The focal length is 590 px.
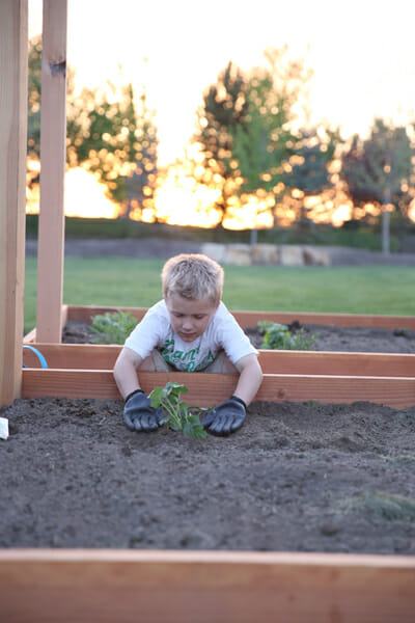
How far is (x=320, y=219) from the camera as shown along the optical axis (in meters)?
25.9

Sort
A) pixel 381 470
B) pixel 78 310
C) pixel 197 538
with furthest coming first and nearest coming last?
1. pixel 78 310
2. pixel 381 470
3. pixel 197 538

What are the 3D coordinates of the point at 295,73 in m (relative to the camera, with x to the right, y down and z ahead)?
(3.28, -8.90, 21.91)

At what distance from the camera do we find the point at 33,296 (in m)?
9.33

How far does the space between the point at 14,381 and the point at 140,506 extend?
4.08 ft

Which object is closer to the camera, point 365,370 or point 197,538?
point 197,538

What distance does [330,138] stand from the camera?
24.4m

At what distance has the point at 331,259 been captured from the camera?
2102cm

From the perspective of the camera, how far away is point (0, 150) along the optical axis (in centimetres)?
258

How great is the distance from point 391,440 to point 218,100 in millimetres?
27497

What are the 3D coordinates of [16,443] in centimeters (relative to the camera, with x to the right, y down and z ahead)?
(-74, 51, 227)

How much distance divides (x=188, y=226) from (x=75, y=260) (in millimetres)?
6626

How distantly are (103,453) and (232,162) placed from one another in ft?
75.5

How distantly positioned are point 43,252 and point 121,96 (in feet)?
63.6

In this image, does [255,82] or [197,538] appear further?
[255,82]

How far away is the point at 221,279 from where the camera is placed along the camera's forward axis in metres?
2.88

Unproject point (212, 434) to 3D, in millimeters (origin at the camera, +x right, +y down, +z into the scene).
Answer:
(20, 534, 2549)

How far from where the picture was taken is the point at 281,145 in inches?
907

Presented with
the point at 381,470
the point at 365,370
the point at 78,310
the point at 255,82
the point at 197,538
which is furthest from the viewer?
the point at 255,82

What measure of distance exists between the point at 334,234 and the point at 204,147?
7060 mm

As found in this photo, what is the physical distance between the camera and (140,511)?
5.67ft

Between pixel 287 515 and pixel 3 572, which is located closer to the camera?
pixel 3 572

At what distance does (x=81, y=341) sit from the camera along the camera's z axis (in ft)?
15.5
